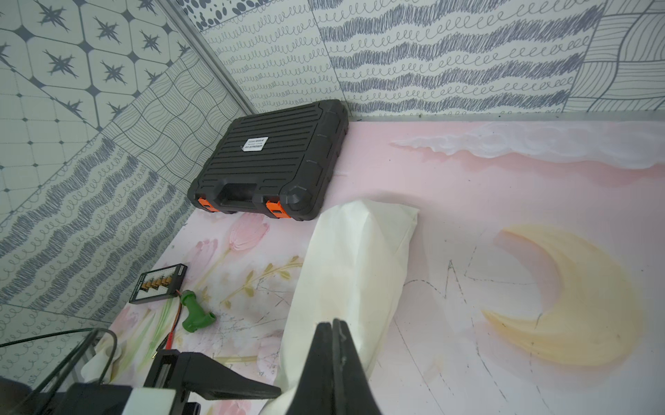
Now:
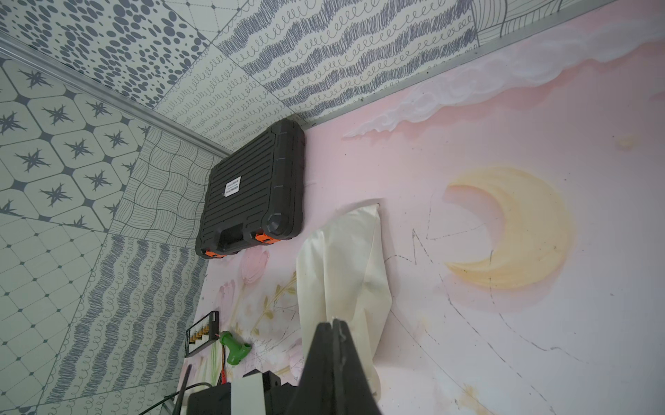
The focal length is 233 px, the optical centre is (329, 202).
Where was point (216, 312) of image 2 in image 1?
[185, 267]
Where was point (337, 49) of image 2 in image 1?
[426, 53]
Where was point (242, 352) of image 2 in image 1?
[204, 320]
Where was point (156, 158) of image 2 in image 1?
[182, 82]
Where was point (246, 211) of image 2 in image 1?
[265, 174]
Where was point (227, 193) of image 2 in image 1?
[246, 148]
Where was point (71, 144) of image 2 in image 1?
[101, 21]
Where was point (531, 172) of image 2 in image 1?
[602, 249]
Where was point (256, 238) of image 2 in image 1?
[266, 204]
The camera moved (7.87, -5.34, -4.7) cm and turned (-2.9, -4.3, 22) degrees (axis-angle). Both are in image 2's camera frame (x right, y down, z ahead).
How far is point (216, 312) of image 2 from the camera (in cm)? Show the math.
Same point in image 1: (185, 267)
Lens distortion: small, but non-square pixels can throw off triangulation
Depth by eye ≈ 63.0 cm
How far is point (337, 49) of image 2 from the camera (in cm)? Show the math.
Same point in image 1: (426, 53)
Lens distortion: small, but non-square pixels can throw off triangulation
Depth by eye ≈ 44.0 cm
